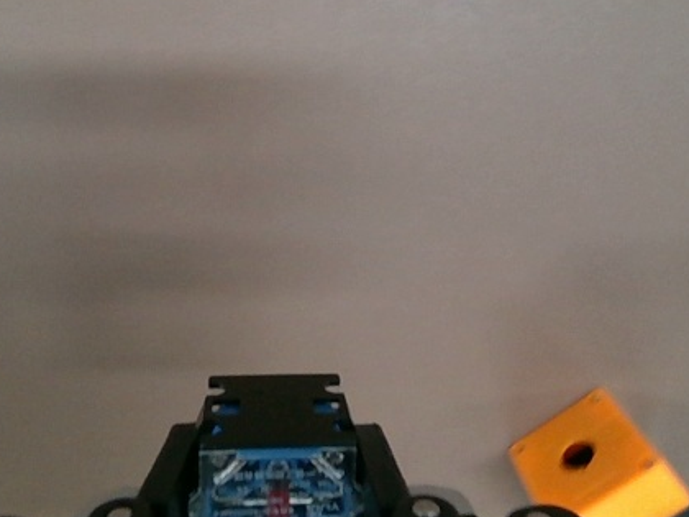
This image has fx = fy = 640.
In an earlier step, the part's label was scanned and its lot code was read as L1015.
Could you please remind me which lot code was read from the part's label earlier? The lot code read earlier was L1015.
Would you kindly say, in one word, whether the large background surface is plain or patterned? Plain
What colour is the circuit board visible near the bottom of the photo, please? Mostly blue
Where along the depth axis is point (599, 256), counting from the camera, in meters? Approximately 0.380 meters.
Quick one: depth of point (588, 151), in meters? Approximately 0.357 meters.
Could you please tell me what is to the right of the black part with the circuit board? An orange block with a hole
